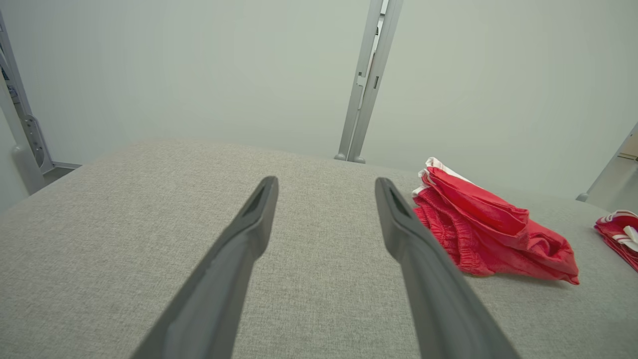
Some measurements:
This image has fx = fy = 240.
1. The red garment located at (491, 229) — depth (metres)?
0.244 metres.
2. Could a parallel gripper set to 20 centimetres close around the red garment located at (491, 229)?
Yes.
